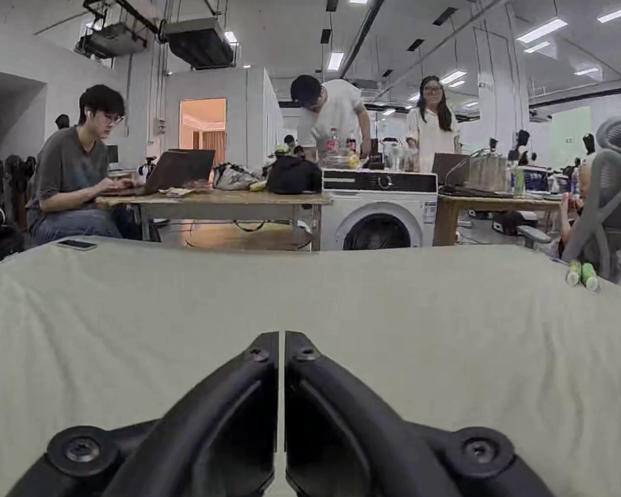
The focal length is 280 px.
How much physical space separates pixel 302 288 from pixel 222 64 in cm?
630.3

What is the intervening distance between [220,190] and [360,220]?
0.676 metres

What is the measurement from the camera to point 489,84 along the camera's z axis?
4979mm

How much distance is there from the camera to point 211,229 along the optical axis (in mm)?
1772

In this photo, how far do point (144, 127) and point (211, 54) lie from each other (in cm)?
208.5

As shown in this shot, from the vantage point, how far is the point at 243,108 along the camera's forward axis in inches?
216.41

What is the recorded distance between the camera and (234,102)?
5423mm

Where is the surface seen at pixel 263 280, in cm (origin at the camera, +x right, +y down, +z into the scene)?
(-11.8, 8.3, 71.1)

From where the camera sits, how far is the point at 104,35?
3.092m

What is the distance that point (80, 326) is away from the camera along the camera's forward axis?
0.383m

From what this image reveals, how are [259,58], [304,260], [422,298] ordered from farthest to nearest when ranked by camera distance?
[259,58] → [304,260] → [422,298]

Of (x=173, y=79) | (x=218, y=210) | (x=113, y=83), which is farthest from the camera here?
(x=173, y=79)

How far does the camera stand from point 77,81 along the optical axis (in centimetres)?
319.1

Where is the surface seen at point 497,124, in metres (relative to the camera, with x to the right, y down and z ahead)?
(4.282, -2.574, 5.074)

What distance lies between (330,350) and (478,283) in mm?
498

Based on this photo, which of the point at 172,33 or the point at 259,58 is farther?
the point at 259,58

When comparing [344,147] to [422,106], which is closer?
[344,147]

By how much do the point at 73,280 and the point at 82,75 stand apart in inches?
214.71

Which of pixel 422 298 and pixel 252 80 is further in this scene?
pixel 252 80

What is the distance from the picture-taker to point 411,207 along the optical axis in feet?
4.294

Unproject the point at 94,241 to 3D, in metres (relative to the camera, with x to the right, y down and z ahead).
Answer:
(-0.804, 0.000, 0.851)

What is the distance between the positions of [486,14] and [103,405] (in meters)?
7.203

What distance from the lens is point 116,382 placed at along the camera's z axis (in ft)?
0.974
